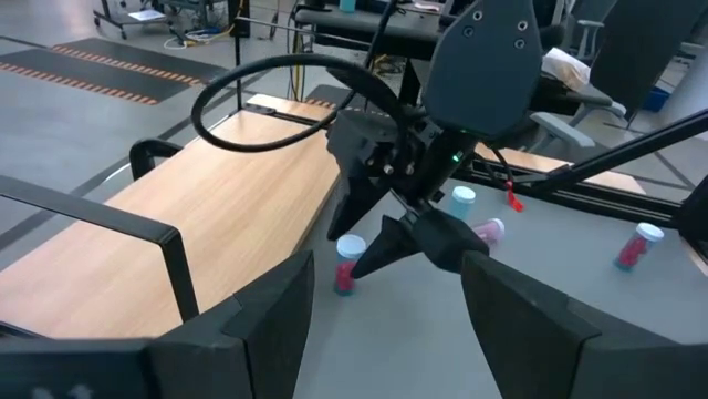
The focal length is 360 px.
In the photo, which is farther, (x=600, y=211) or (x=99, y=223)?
(x=600, y=211)

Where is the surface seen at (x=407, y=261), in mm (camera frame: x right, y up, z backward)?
(57, -66, -405)

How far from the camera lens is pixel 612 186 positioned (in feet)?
2.00

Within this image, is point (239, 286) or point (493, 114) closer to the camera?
point (493, 114)

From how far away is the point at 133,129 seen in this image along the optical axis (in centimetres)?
218.1

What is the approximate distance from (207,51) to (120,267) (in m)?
3.82

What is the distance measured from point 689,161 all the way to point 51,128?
15.139ft

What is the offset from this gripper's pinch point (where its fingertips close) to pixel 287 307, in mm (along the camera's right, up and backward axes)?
(-25, -4, 32)

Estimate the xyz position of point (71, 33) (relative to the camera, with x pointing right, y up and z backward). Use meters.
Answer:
(-2.719, 1.603, -3.373)

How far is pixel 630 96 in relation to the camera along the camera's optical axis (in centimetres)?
270.4

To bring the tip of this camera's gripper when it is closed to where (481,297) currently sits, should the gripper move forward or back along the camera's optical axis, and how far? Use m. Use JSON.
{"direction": "back", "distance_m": 0.018}

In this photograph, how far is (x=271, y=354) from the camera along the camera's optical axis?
69mm

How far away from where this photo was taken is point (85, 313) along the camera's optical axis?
0.25m

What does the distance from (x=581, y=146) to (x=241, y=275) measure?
133.9 cm

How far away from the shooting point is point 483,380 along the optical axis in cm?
30.3

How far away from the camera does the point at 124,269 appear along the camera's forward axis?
289mm

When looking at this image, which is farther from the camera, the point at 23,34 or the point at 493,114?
the point at 23,34

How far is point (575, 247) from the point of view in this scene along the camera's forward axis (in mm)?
467

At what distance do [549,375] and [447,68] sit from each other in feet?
0.55

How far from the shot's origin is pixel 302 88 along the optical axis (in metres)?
1.10

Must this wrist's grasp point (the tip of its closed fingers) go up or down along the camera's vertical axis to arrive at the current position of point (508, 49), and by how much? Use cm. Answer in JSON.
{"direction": "up", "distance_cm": 9.9}

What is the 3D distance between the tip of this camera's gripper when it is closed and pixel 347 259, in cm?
22.4

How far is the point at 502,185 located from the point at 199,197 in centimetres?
42.6

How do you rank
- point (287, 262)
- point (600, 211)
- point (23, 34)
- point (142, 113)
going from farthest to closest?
point (23, 34), point (142, 113), point (600, 211), point (287, 262)

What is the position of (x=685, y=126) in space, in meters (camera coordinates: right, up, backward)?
(0.425, 0.098, -0.459)

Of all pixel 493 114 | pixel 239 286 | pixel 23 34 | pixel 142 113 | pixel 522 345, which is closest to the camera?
pixel 522 345

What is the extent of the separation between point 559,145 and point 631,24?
6.779 feet
